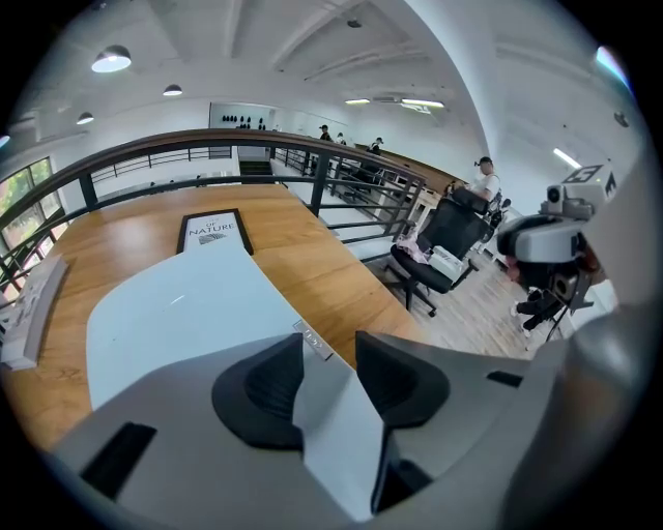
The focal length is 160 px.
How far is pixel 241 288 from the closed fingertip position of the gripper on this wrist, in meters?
0.130

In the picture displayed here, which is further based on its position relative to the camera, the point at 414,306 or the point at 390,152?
the point at 390,152

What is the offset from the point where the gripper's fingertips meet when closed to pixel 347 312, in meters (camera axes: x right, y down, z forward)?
(0.022, 0.035, 0.145)

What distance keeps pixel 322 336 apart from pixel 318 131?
769.6 cm

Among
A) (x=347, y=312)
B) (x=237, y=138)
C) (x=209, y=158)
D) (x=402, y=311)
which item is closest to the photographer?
(x=347, y=312)

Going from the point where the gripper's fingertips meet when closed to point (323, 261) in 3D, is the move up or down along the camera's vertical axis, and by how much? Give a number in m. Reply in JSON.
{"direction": "up", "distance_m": 0.050}

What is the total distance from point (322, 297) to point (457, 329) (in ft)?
5.479

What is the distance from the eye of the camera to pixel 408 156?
463.5cm

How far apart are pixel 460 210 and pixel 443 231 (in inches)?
10.06

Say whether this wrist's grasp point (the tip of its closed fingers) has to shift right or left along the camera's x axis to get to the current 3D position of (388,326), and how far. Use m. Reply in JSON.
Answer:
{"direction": "right", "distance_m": 0.095}

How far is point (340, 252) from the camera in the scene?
382mm

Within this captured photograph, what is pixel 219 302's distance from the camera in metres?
0.130

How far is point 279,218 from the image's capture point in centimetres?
43.1

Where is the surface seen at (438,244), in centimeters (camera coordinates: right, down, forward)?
(97.4, -13.4, 122.7)

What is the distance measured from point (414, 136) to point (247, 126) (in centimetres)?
652.3

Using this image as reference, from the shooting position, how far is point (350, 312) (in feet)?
0.842

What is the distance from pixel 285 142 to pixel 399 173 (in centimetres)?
102.9

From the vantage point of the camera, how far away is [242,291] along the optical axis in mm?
168

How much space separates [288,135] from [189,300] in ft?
2.737

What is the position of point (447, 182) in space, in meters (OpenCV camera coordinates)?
(3.735, -2.462, 3.982)

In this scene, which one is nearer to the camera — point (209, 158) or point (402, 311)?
point (402, 311)

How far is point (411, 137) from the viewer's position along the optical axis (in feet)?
14.001

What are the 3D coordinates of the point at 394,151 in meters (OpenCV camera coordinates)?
(2.436, -4.095, 4.956)

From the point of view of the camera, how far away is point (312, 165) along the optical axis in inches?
147.03

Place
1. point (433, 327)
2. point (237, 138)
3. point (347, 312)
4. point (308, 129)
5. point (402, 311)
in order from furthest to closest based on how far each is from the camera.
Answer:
1. point (308, 129)
2. point (433, 327)
3. point (237, 138)
4. point (402, 311)
5. point (347, 312)

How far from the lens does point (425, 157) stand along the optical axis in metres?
4.229

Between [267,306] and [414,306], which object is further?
[414,306]
